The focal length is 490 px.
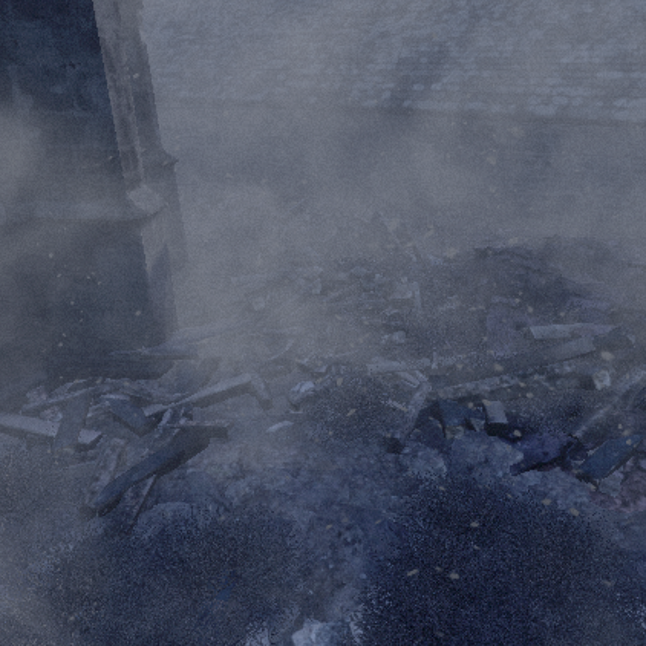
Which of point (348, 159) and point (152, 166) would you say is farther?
point (348, 159)

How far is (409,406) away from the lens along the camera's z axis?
5.85 metres

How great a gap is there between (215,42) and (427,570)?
19441mm

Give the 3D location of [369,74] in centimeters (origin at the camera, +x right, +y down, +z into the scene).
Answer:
(140, -740, 1370)

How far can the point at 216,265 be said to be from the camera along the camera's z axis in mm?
10462

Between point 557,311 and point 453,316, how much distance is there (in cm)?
166

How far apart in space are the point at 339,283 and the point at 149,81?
4725 mm

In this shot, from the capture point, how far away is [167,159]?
8.71 m

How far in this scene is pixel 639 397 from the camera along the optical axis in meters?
5.67

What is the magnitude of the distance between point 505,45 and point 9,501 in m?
13.8

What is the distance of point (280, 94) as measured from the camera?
15.0 metres

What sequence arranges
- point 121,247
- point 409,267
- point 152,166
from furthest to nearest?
point 409,267 → point 152,166 → point 121,247

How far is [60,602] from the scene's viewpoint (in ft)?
13.4

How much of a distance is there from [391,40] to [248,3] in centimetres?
775

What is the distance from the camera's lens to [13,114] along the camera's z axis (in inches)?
214

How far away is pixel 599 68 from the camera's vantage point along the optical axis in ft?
34.7

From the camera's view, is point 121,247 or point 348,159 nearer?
point 121,247

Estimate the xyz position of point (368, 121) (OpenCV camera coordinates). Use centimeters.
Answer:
(133, -587, 1358)

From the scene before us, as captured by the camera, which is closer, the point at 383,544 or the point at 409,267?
the point at 383,544

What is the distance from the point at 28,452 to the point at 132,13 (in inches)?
261

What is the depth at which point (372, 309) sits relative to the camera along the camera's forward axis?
758 centimetres

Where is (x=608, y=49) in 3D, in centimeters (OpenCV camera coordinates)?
(688, -658, 1064)

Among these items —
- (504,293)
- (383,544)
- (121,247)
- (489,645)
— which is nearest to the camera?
(489,645)
